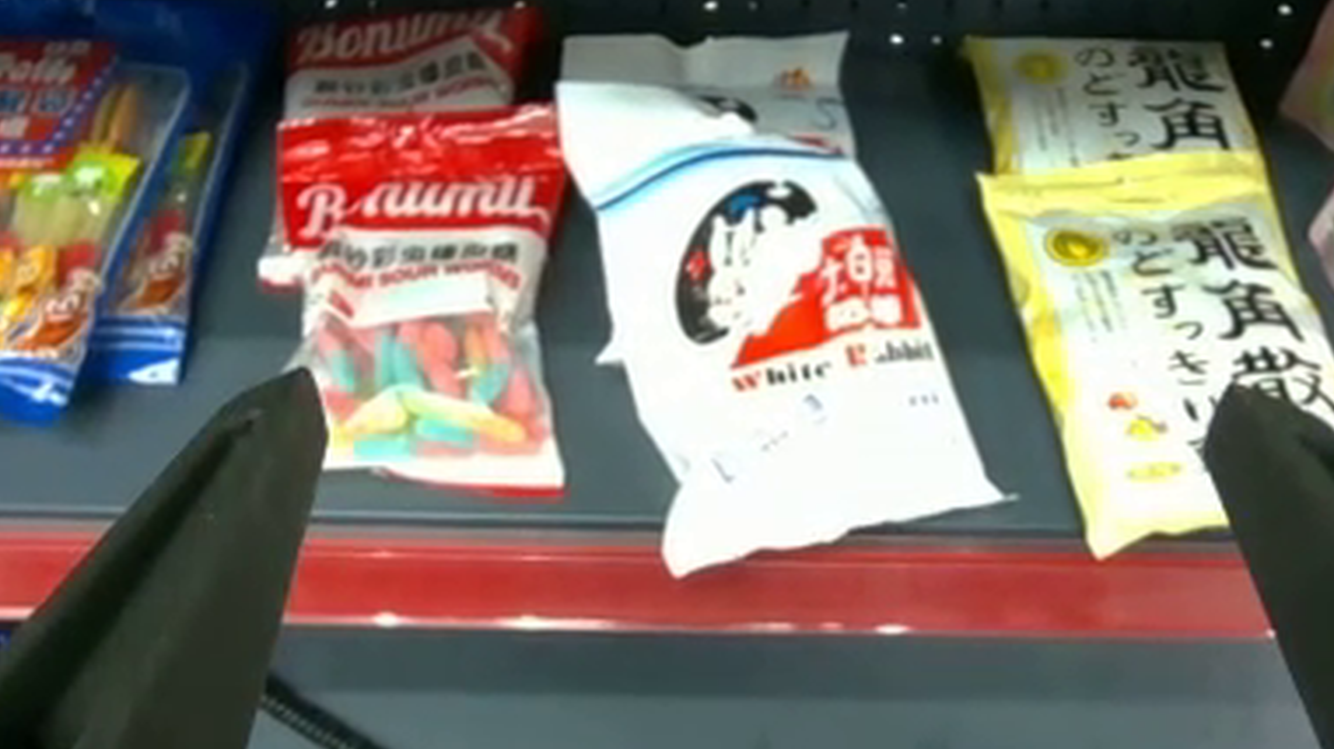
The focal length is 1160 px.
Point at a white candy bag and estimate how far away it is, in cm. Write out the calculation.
Pixel: (782, 292)
Endpoints: (729, 113), (834, 538)
Span in pixels = √((834 − 729)² + (538 − 113)²) = 438 px
True span ≈ 17.7 cm
Distance from the camera = focal length × true span / span in pixels = 1160 × 17.7 / 438 = 46.9 cm
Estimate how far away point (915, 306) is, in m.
0.461
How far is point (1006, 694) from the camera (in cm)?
79.6
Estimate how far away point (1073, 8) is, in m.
0.569
